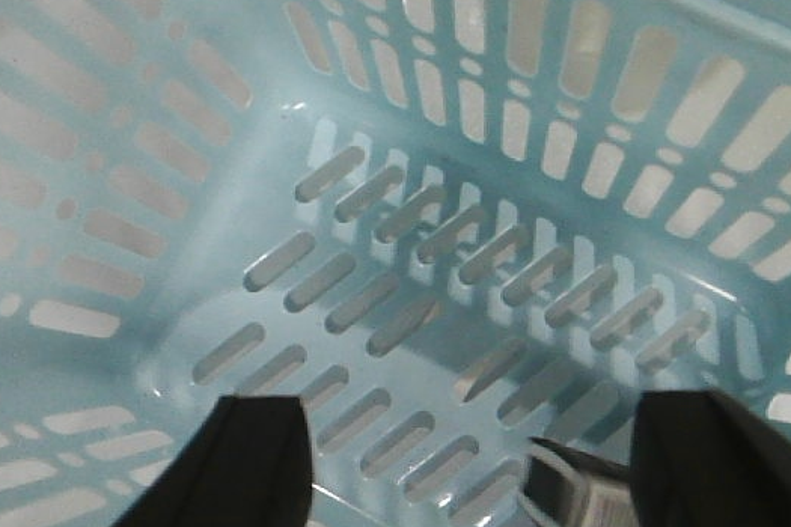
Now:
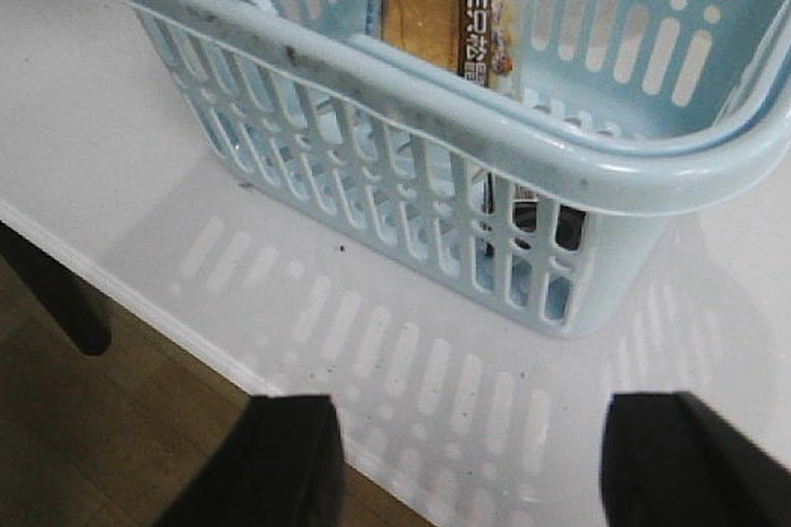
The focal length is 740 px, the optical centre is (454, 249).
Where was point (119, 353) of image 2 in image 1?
hidden
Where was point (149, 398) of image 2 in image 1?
hidden
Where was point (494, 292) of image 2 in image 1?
out of view
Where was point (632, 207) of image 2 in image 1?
out of view
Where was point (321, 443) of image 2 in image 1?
on the gripper
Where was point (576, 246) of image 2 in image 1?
out of view
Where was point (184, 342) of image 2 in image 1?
out of view
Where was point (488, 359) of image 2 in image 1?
out of view
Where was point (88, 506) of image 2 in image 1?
hidden
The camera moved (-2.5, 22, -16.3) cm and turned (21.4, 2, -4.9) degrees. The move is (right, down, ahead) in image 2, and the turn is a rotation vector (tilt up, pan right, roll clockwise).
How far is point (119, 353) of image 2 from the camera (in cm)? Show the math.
Match in image 1: hidden, so can't triangulate
Depth by eye ≈ 127.7 cm
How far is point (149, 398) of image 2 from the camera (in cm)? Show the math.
Match in image 1: hidden, so can't triangulate
Depth by eye ≈ 123.2 cm
